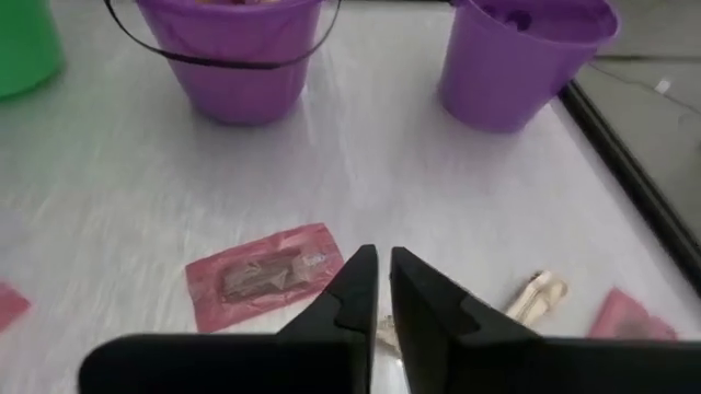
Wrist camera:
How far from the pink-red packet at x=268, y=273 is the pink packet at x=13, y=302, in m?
Looks like 0.164m.
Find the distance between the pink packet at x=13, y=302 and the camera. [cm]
Maybe 23.1cm.
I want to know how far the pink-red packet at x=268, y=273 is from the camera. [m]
That's 0.263m.
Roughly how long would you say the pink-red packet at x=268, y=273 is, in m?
Roughly 0.109m at its longest.
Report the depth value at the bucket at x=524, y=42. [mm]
Estimated at 284mm.
